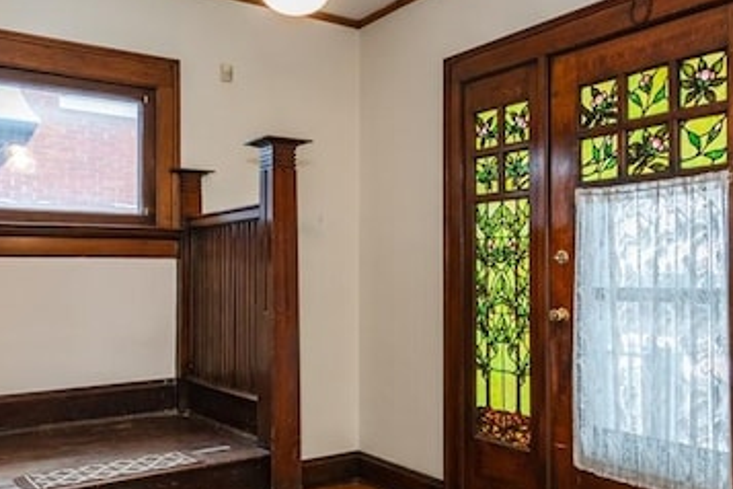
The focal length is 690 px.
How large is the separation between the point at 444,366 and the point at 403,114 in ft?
4.80

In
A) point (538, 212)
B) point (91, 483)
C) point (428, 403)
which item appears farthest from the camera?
point (428, 403)

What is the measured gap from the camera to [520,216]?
10.8ft

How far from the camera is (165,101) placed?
3681mm

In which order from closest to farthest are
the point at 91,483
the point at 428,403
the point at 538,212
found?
the point at 91,483 < the point at 538,212 < the point at 428,403

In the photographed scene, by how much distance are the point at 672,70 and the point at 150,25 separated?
8.28ft

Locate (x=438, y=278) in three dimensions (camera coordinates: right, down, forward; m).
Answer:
(0.38, 0.19, 3.77)

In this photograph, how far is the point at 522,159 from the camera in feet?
10.9

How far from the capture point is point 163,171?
3.65 m

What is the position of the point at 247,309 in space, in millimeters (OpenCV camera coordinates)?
(-532, 289, 3048)

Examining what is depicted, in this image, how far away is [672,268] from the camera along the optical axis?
2695 millimetres

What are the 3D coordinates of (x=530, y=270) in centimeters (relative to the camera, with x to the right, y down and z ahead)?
(75, 12, 323)

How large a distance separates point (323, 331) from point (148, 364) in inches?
41.8

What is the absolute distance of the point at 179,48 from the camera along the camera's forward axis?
3.75m

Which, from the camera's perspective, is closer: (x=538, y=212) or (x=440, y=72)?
(x=538, y=212)

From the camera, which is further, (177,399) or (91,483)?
(177,399)

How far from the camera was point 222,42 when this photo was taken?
3.91 m

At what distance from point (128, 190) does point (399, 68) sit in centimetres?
169

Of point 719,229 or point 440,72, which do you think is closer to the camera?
point 719,229

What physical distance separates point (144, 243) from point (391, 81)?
1715 millimetres

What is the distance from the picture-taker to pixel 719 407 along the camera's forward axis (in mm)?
2536

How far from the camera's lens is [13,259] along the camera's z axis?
3224 mm

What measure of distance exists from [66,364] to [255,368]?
1.08 metres
